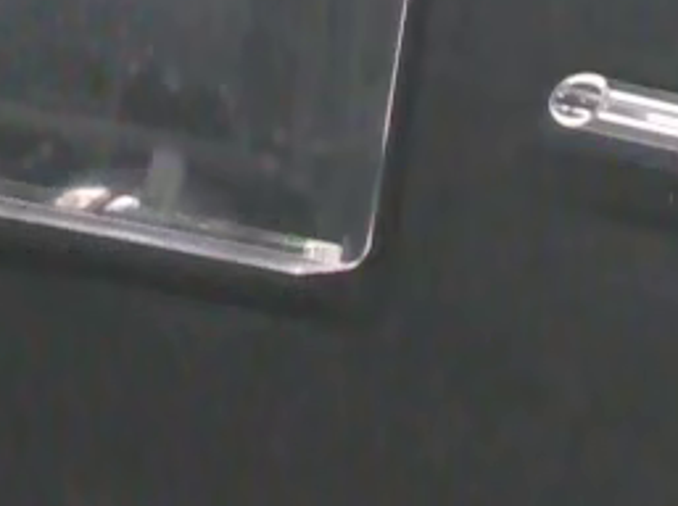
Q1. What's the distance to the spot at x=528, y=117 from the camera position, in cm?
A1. Roughly 33.3 cm.

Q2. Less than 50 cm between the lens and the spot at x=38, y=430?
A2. yes

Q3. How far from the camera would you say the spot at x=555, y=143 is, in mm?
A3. 332 mm or so.

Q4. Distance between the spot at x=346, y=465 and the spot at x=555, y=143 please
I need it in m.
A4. approx 0.080 m

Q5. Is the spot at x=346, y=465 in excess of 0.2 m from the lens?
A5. yes

